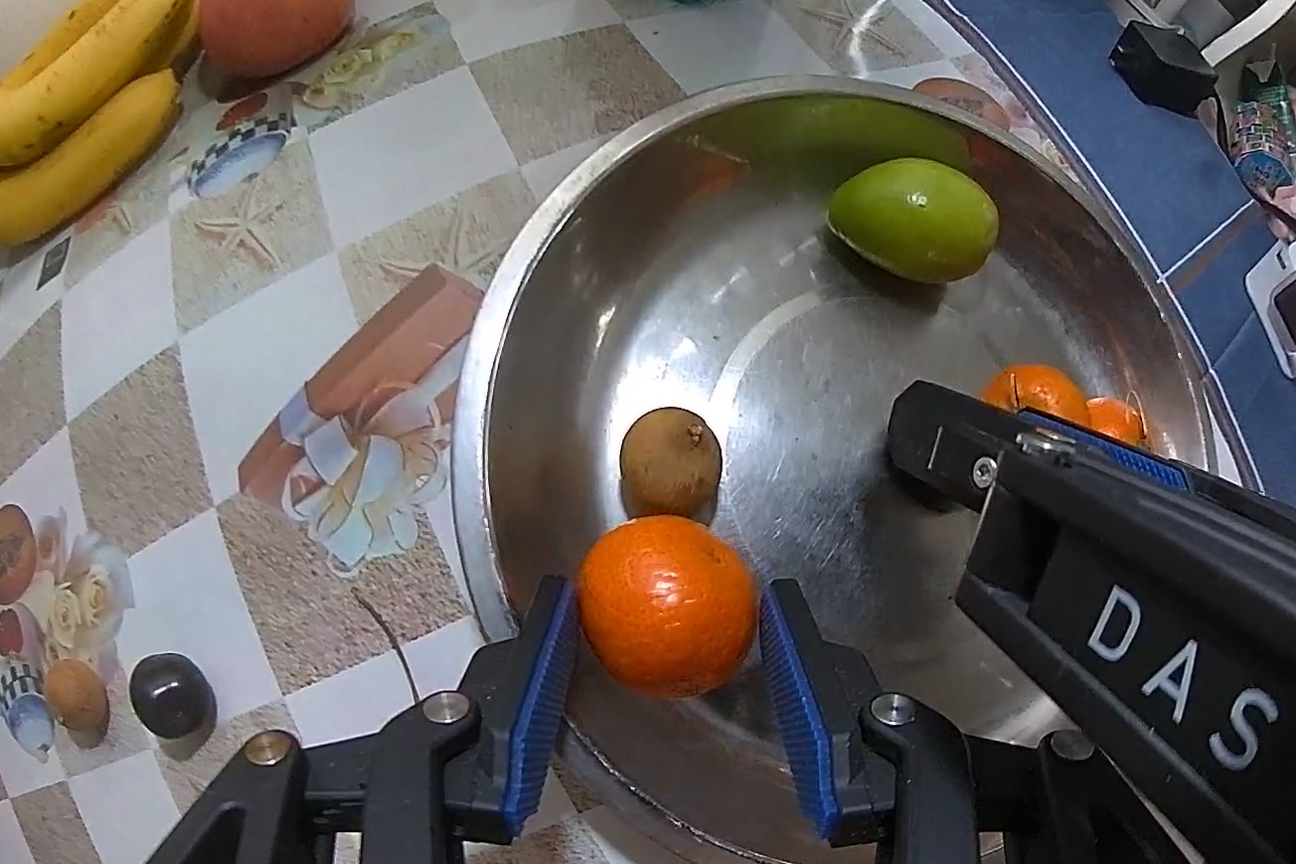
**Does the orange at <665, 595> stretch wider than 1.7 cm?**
Yep

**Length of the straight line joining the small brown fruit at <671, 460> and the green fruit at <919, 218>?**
Around 10.2 cm, point to point.

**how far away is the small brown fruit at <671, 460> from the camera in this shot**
I'd say 14.3 cm.

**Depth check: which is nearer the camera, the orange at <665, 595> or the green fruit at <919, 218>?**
The nearer one is the orange.

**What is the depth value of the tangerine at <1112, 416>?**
15.0 cm or so.

